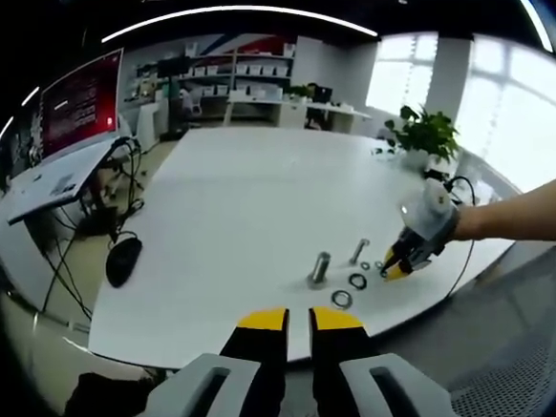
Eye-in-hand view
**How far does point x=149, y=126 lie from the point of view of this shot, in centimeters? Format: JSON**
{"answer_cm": 288.2}

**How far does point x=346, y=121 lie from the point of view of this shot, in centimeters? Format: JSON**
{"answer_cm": 344.2}

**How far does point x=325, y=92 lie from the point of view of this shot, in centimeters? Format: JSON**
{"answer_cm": 353.8}

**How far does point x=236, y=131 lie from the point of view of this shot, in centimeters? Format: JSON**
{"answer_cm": 107.2}

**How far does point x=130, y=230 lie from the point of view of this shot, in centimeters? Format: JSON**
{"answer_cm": 38.3}

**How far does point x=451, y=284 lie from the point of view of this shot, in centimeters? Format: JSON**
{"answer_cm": 30.4}

